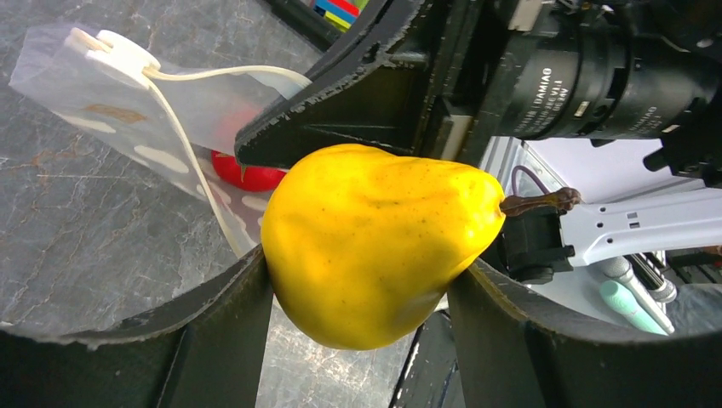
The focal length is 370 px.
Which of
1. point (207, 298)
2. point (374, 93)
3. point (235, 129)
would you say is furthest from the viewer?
point (235, 129)

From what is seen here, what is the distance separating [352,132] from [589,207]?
34.4 centimetres

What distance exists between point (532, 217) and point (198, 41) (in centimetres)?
43.2

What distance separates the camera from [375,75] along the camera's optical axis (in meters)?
0.14

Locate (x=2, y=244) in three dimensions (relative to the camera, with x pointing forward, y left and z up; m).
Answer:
(0.274, 0.274, -0.030)

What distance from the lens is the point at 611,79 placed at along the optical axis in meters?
0.15

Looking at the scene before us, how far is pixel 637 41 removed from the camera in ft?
0.48

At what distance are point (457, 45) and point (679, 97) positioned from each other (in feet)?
0.36

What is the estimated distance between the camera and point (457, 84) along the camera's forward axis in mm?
139

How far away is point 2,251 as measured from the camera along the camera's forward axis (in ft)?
0.90

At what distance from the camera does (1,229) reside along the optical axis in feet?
0.91

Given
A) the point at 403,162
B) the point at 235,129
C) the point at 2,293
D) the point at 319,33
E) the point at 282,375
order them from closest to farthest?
the point at 403,162
the point at 235,129
the point at 2,293
the point at 282,375
the point at 319,33

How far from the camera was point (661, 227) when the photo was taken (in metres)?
0.36

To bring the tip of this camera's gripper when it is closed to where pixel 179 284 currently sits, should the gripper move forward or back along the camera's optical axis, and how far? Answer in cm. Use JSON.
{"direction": "forward", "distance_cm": 17.9}

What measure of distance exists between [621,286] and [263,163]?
0.72 meters

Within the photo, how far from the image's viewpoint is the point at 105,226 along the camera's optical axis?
311mm

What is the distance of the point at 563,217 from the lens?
16.33 inches

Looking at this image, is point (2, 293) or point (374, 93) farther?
point (2, 293)

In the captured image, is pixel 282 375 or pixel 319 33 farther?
pixel 319 33

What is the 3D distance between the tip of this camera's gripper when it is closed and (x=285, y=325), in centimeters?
25.4

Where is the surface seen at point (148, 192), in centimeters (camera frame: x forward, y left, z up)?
(33.8, 20.2, 1.2)

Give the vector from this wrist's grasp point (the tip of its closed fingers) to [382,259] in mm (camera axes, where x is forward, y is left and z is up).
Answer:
(-40, -7, 2)

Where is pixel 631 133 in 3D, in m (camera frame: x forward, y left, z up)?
(0.169, -0.122, 0.033)

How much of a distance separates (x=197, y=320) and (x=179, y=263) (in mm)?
294

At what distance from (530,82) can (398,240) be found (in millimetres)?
85

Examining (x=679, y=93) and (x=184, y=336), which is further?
(x=679, y=93)

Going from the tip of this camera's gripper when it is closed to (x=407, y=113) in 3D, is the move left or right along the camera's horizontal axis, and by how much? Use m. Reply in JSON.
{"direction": "right", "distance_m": 0.019}
